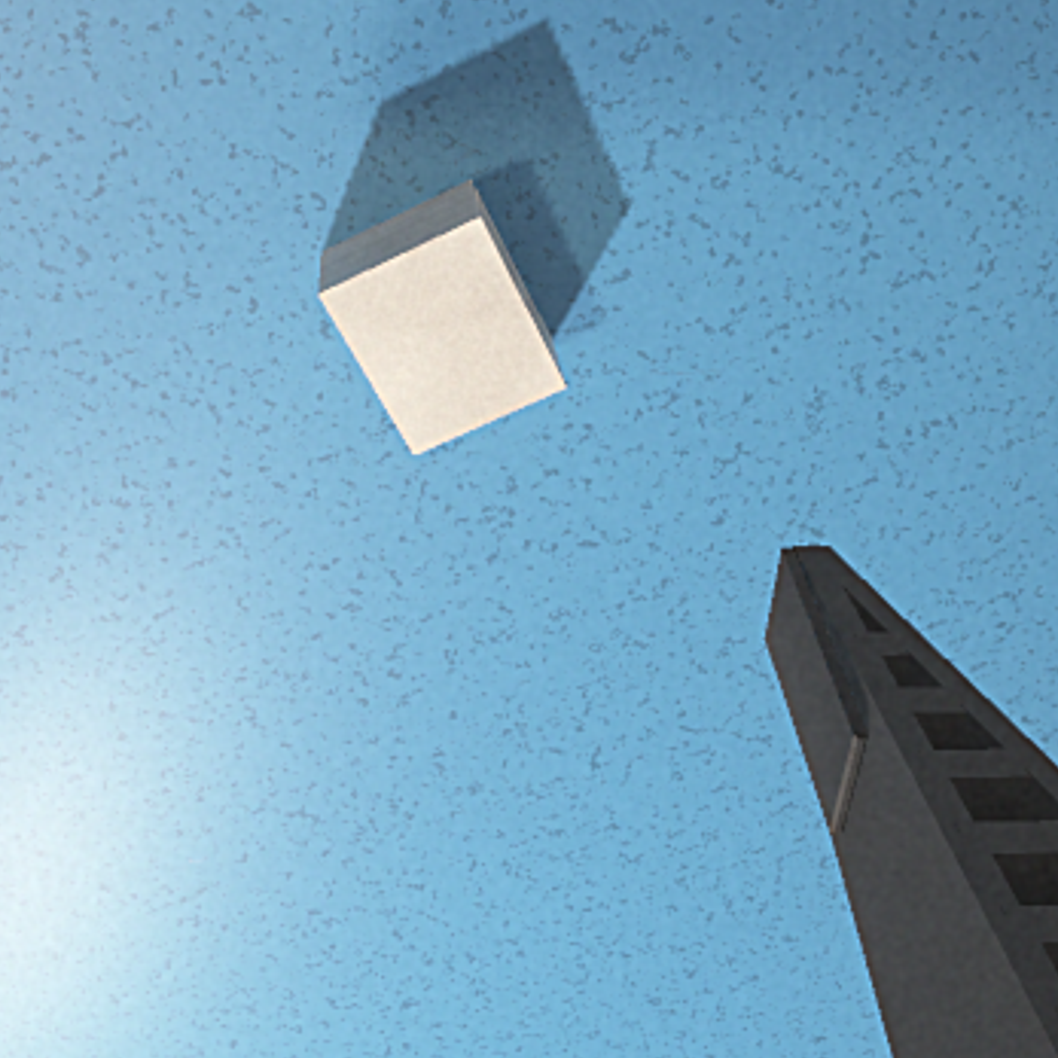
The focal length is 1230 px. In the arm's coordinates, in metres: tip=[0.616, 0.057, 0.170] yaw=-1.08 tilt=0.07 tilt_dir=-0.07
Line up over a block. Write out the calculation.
Block: pixel (440, 318)
Where the gripper would land: (349, 216)
Gap right in the image ≈ 0.017 m
Gap up in the image ≈ -0.013 m
Image right, in the arm's axes = (cos(yaw), sin(yaw)) = (cos(-1.08), sin(-1.08)) = (0.471, -0.882)
Image up, in the arm's axes = (-sin(yaw), cos(yaw)) = (0.882, 0.471)
Move = gap right × image right + gap up × image up = 0.017 × (0.471, -0.882) + (-0.013) × (0.882, 0.471) = (-0.003, -0.021) m
Target = tip + move = (0.616, 0.057) + (-0.003, -0.021) = (0.613, 0.036) m
Distance to move = √((-0.003)² + (-0.021)²) = 0.021 m
Lined up already (within 0.02 m)? 0.021 ≥ 0.02, so no
